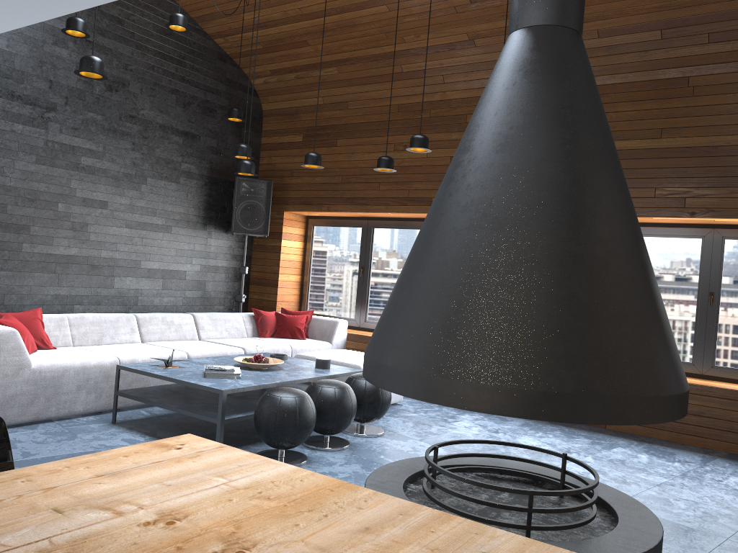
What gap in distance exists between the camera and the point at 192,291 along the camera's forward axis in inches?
302

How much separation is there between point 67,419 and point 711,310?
5514 mm

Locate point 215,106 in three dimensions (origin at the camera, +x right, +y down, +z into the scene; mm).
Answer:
(-1864, -2058, 7777)

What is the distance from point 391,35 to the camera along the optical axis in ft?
22.0

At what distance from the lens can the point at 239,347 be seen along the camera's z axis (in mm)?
6195

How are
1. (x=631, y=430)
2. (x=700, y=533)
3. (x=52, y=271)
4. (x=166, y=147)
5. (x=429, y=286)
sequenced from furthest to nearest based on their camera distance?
(x=166, y=147) → (x=52, y=271) → (x=631, y=430) → (x=700, y=533) → (x=429, y=286)

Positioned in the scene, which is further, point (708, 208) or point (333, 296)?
point (333, 296)

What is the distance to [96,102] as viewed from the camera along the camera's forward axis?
255 inches

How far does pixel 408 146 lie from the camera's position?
719 centimetres

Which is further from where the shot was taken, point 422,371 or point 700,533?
point 700,533

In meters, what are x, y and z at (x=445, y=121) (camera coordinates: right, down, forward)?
(0.83, -1.67, 6.94)

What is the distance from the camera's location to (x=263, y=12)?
694 cm

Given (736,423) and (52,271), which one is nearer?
(736,423)

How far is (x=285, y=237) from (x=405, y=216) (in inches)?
66.3

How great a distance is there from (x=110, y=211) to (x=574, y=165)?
5.69 m

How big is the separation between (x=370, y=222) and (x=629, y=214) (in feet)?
19.2

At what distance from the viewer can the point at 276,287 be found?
8.20 metres

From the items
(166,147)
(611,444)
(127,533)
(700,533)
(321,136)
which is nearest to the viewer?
(127,533)

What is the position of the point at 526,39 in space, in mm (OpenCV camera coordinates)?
(580, -867, 2353)

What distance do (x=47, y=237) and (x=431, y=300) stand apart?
17.1 feet

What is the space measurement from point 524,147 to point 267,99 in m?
6.67

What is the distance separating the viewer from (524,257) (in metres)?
2.04

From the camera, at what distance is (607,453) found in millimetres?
4981
